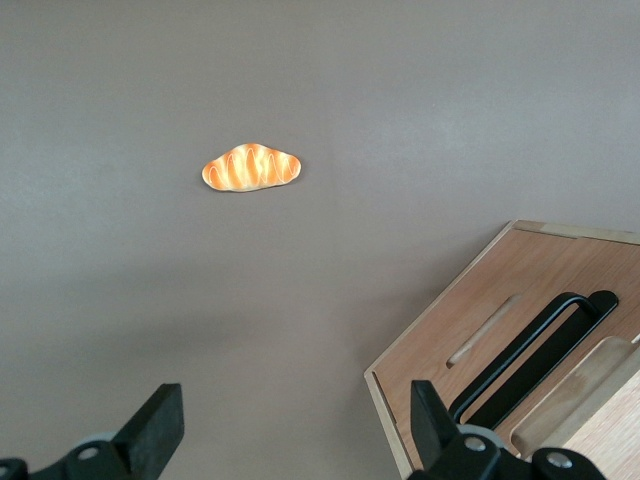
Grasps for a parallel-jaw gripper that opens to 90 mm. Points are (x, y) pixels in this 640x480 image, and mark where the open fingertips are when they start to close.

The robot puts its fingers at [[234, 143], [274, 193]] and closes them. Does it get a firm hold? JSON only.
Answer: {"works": true}

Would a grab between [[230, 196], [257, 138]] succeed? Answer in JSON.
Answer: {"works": true}

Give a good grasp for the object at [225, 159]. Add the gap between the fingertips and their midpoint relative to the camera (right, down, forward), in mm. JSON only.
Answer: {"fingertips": [[251, 138], [254, 197]], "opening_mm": 82, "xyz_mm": [-99, -109, 546]}

